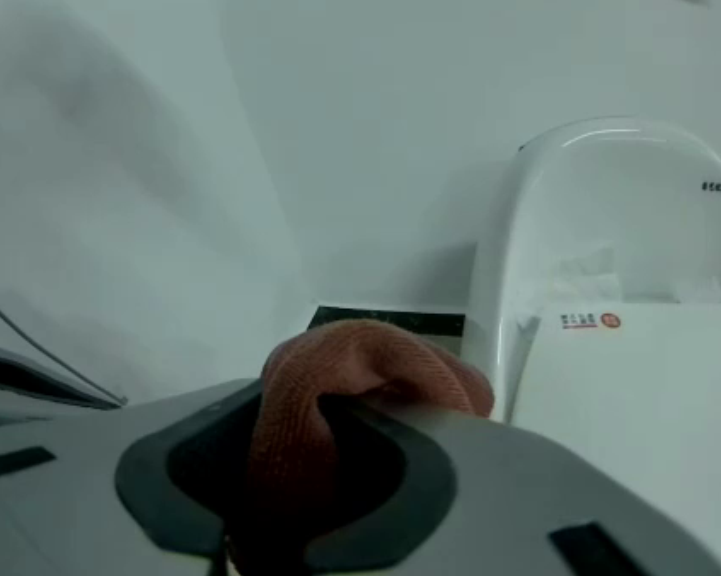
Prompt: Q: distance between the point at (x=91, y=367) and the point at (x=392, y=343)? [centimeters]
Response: I get 43.7 cm.

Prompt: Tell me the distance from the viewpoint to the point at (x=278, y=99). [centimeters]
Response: The camera is 50.9 cm from the point at (x=278, y=99).

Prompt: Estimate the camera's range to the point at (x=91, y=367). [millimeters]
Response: Maybe 248 mm.

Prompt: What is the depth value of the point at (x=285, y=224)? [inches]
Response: Its depth is about 28.6 in.

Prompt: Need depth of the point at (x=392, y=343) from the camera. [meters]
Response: It's 0.099 m away.

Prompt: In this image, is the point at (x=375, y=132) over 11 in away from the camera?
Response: Yep.

